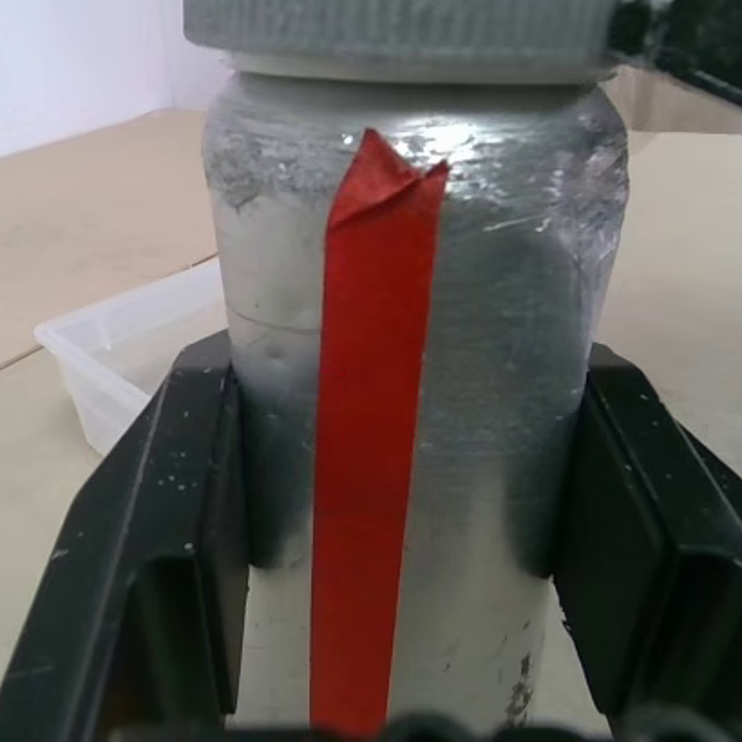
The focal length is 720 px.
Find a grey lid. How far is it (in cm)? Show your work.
Pixel: (310, 8)
Endpoints: (186, 6), (609, 16)
Size in pixels = sqrt((609 - 186)^2 + (16 - 6)^2) = 423 px
True size: about 3.7 cm
Depth = focal length * true size / size in pixels = 720 * 3.7 / 423 = 6.3 cm
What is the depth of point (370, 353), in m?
0.06
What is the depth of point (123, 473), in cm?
6.7
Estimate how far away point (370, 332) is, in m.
0.06
